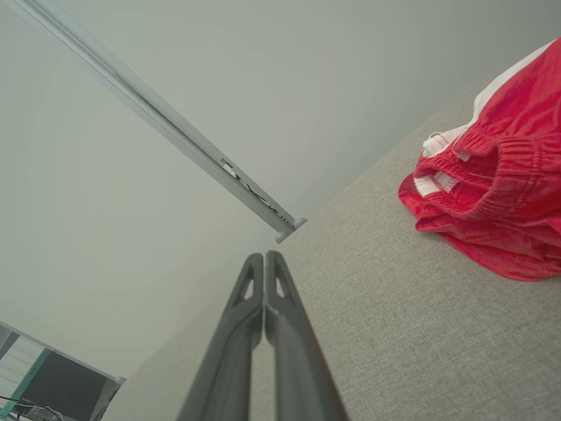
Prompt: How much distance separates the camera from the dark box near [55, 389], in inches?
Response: 62.7 inches or so.

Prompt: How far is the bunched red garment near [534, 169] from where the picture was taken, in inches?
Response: Close to 5.8 inches.

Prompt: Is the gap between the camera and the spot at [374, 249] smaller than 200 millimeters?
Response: No

